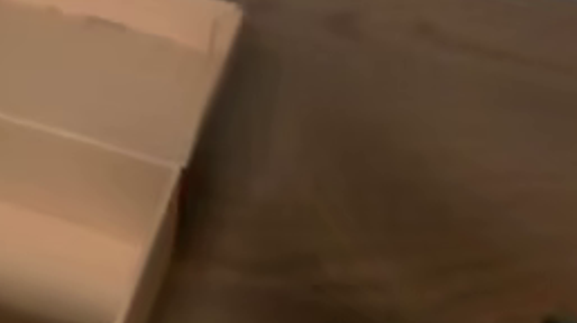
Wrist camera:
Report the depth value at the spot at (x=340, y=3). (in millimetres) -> 675
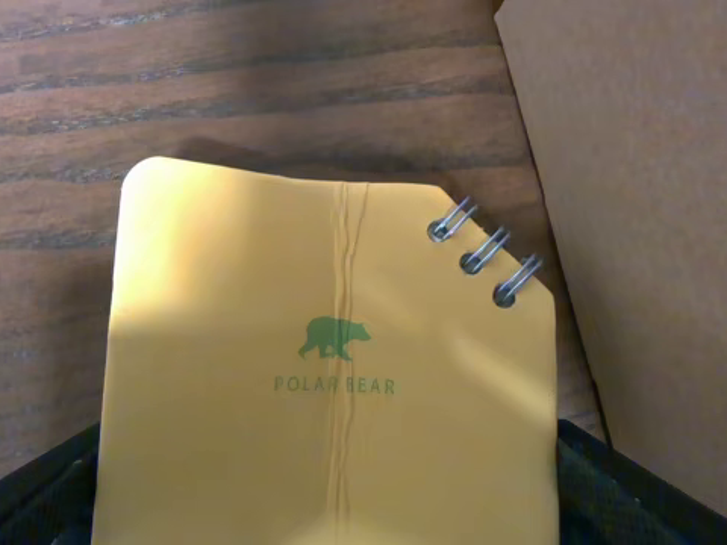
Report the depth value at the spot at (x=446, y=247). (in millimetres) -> 88
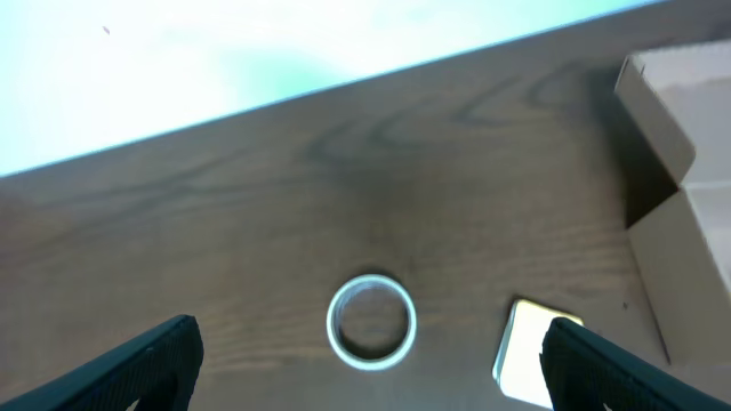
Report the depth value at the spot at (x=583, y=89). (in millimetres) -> 468
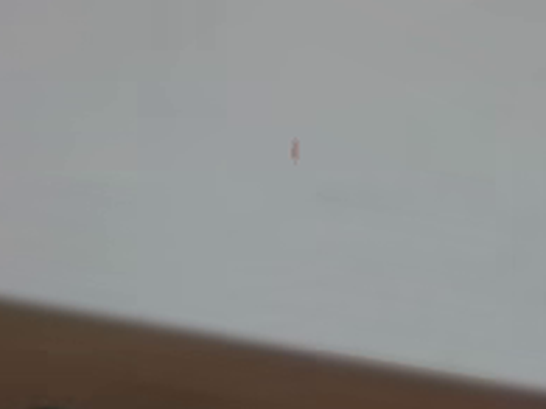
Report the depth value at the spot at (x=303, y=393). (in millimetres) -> 707
